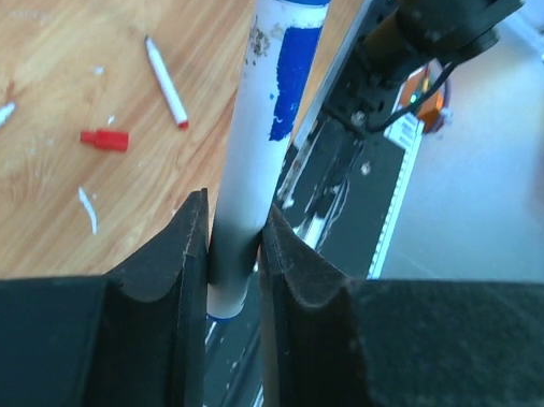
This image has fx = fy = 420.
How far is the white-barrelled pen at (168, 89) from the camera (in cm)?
36.1
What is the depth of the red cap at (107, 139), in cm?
28.9
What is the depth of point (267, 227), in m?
0.112
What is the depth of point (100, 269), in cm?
28.5
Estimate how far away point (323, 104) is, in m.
0.415
